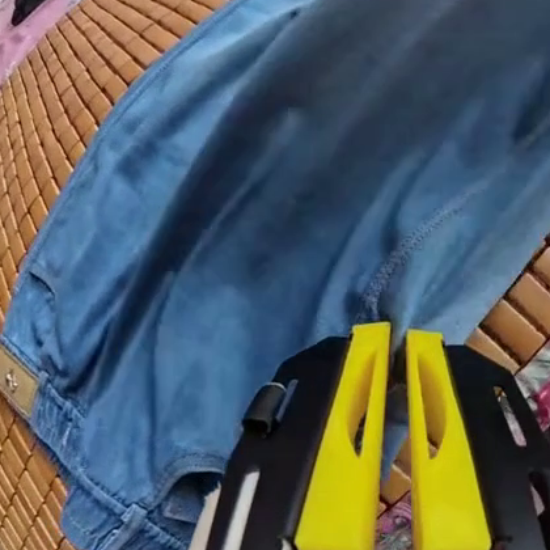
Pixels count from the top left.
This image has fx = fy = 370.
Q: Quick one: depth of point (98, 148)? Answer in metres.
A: Approximately 0.335m.
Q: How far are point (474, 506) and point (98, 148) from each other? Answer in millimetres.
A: Approximately 384mm.
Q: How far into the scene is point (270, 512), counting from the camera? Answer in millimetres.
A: That's 64mm.
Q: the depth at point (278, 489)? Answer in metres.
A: The camera is 0.069m from point (278, 489).
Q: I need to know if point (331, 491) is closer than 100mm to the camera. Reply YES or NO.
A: YES
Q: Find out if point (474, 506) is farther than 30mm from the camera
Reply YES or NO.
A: YES
